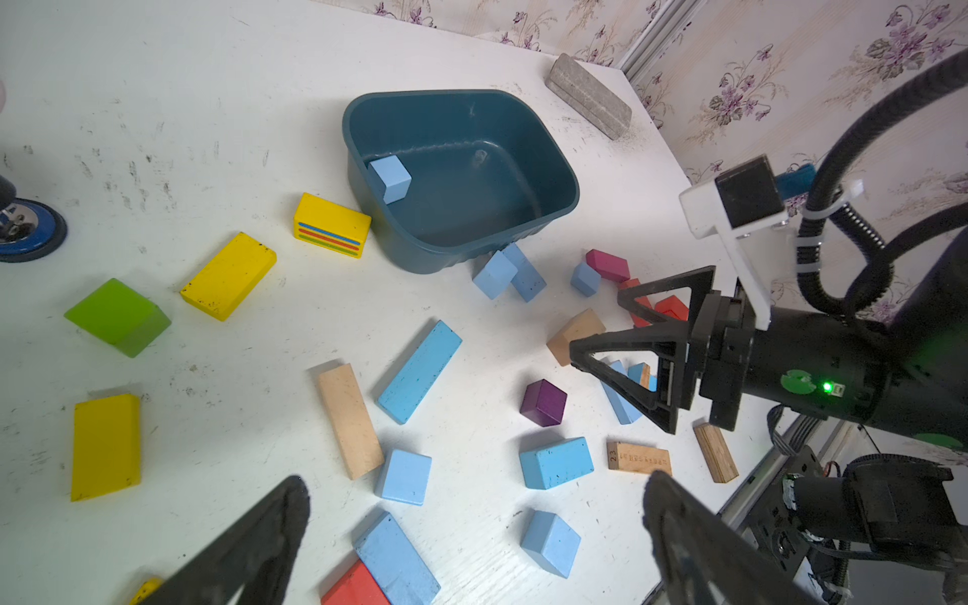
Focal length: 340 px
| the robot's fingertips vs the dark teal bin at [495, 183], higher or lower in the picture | Lower. |
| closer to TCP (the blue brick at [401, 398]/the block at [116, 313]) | The blue brick. |
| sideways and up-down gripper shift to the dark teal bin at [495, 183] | Right 22 mm, up 14 mm. |
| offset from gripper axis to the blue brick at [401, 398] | Left 61 mm, down 102 mm. |
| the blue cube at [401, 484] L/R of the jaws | Left. |
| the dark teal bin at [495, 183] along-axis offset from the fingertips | 381 mm. |
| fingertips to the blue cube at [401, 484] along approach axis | 94 mm. |
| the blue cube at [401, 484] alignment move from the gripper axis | Left 54 mm, down 128 mm. |
